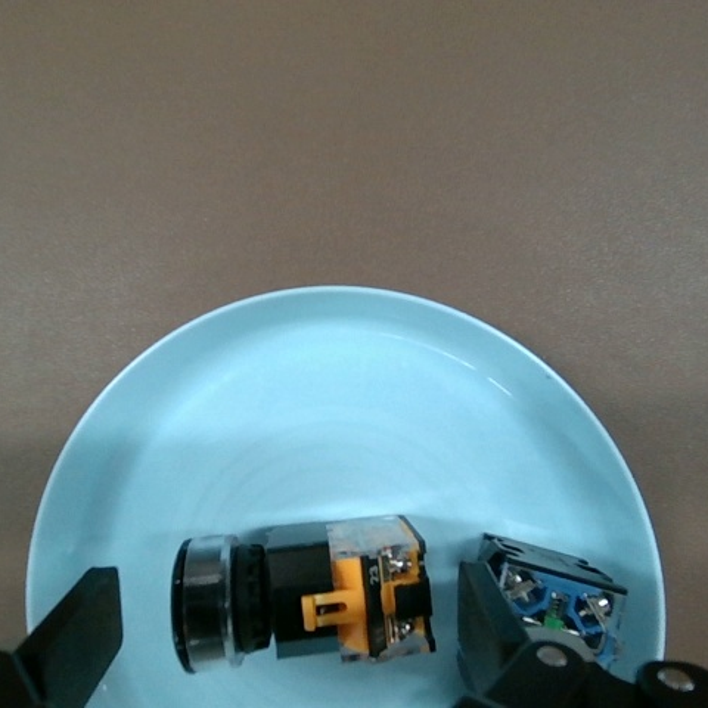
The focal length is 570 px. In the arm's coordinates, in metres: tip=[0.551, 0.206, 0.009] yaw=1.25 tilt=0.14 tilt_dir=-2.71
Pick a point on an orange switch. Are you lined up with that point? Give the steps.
Orange switch: at (310, 593)
Spot straight below the gripper: (293, 576)
Error right in the picture ≈ 0.007 m
Error up in the picture ≈ 0.002 m
Picture right, in the arm's axes = (cos(yaw), sin(yaw)) = (cos(1.25), sin(1.25)) = (0.315, 0.949)
Picture up, in the arm's axes = (-sin(yaw), cos(yaw)) = (-0.949, 0.315)
Move = error right × picture right + error up × picture up = 0.007 × (0.315, 0.949) + 0.002 × (-0.949, 0.315) = (0.000, 0.007) m
Target = tip + move = (0.551, 0.206) + (0.000, 0.007) = (0.551, 0.213) m
Length of the move = √(0.000² + 0.007²) = 0.007 m
Lined up (within 0.02 m)? 0.007 < 0.02, so yes
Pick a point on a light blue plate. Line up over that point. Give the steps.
Light blue plate: at (339, 384)
Spot straight below the gripper: (293, 576)
Error right in the picture ≈ 0.012 m
Error up in the picture ≈ 0.055 m
Picture right, in the arm's axes = (cos(yaw), sin(yaw)) = (cos(1.25), sin(1.25)) = (0.315, 0.949)
Picture up, in the arm's axes = (-sin(yaw), cos(yaw)) = (-0.949, 0.315)
Move = error right × picture right + error up × picture up = 0.012 × (0.315, 0.949) + 0.055 × (-0.949, 0.315) = (-0.048, 0.029) m
Target = tip + move = (0.551, 0.206) + (-0.048, 0.029) = (0.503, 0.235) m
Length of the move = √((-0.048)² + 0.029²) = 0.056 m
Already lined up (within 0.02 m)? 0.056 ≥ 0.02, so no
